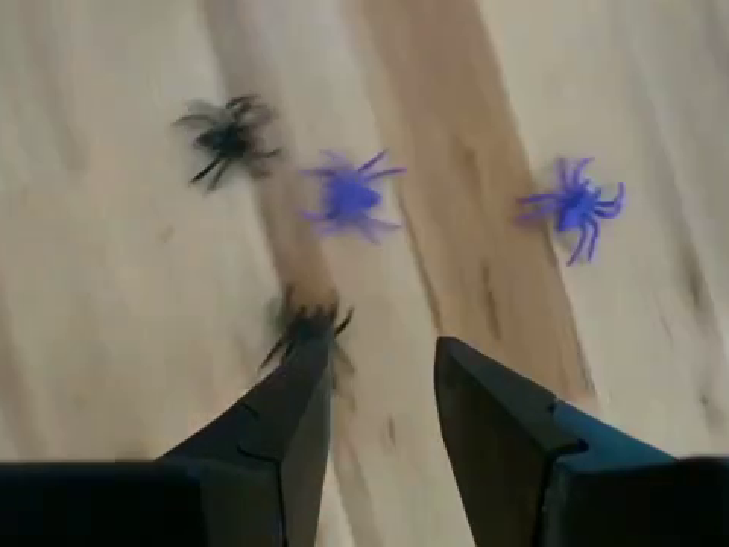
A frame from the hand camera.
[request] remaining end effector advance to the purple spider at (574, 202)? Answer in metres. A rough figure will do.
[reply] 0.06
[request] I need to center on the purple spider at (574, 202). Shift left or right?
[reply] right
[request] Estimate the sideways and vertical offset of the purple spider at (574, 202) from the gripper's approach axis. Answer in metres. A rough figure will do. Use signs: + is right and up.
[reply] (0.07, 0.02)
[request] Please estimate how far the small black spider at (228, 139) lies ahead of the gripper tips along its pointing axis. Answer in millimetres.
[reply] 71
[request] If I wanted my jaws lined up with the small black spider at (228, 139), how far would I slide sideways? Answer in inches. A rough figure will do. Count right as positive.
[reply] -2
